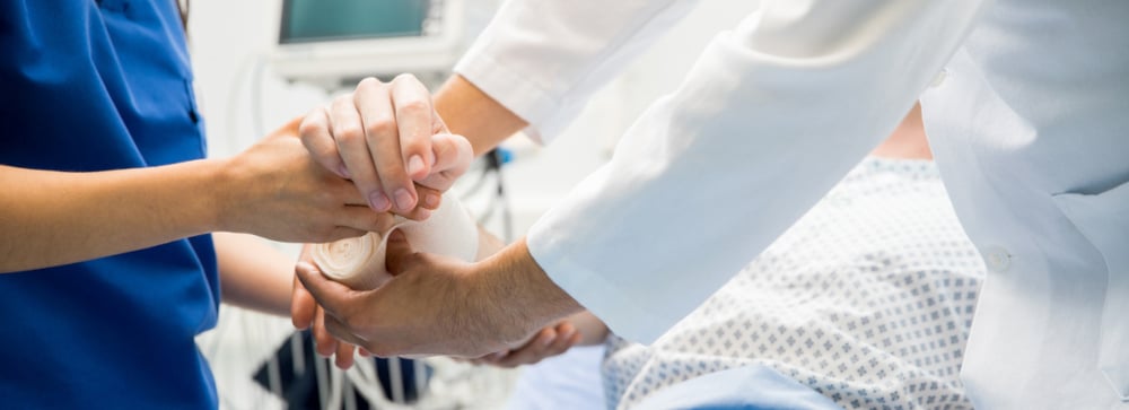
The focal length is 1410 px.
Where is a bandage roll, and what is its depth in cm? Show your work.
Location: (419, 234)
Endpoints: (320, 269), (475, 224)
Size in the image = √((475 - 320)² + (269 - 224)²) = 161 px
True size ≈ 11.0 cm
Depth = focal length · true size / size in the image = 1410 · 11.0 / 161 = 96.3 cm
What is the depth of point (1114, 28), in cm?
81.0
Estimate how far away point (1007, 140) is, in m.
0.877
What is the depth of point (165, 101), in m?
0.924
